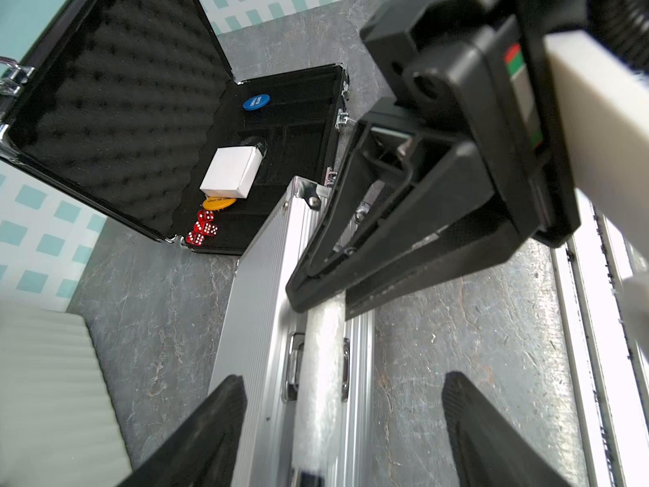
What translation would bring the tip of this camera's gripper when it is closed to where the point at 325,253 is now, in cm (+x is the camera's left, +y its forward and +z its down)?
(0.6, 1.8, -4.4)

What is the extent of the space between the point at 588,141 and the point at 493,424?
74 mm

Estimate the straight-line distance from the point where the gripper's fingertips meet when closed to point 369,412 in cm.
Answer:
6.7

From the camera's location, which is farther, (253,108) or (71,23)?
(253,108)

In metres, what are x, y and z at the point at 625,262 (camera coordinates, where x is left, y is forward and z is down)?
(-0.286, 0.238, 0.017)

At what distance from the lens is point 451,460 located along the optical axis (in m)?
0.240

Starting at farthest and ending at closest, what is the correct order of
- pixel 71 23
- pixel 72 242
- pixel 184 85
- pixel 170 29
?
pixel 72 242
pixel 184 85
pixel 170 29
pixel 71 23

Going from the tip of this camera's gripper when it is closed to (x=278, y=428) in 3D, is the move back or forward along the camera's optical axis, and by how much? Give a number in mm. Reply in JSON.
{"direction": "forward", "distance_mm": 27}

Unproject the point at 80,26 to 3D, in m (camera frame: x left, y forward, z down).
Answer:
(0.218, 0.255, -0.182)

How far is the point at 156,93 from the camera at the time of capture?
1.148 feet

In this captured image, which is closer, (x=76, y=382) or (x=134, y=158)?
(x=134, y=158)

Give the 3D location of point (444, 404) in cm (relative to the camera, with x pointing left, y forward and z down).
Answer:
(-4.2, 9.4, 5.3)

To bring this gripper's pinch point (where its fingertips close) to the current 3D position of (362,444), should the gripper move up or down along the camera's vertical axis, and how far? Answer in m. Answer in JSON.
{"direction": "down", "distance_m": 0.046}

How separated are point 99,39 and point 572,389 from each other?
531 millimetres

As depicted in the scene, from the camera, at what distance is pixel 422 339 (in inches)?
11.05

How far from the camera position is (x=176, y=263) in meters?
0.443

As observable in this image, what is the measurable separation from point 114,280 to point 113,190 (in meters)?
0.233

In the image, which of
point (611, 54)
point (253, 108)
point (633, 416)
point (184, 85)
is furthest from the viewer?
point (253, 108)

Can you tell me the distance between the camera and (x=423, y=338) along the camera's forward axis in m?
0.281

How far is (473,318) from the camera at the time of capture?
270 mm

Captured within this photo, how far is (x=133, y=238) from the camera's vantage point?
49.9 cm

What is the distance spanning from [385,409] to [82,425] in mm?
342

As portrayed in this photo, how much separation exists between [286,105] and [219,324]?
1.095 feet

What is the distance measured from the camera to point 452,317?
277 mm

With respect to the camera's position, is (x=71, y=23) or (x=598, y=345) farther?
(x=71, y=23)

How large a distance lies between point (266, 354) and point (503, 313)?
9.55 inches

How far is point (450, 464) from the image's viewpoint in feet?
0.785
